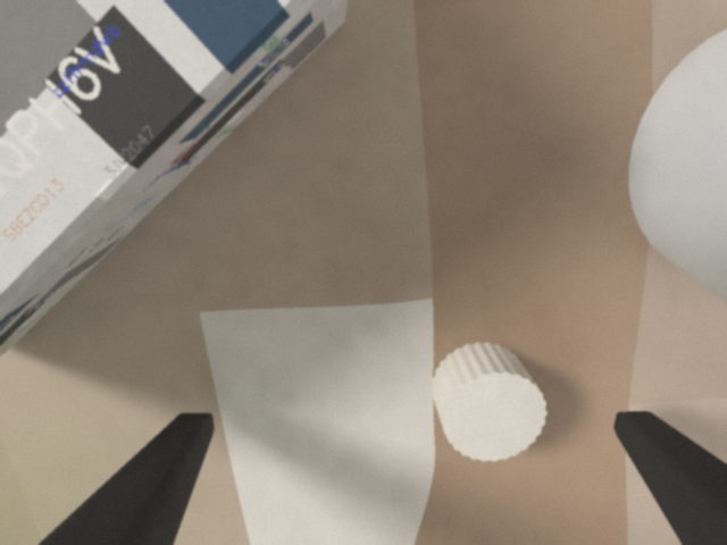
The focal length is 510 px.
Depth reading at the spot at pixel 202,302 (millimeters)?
105 mm

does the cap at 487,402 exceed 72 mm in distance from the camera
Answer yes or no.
Yes

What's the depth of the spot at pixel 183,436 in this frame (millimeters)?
95 mm

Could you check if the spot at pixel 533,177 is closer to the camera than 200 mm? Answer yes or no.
Yes

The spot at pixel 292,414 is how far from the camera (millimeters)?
115 mm

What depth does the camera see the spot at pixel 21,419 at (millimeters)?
112 mm

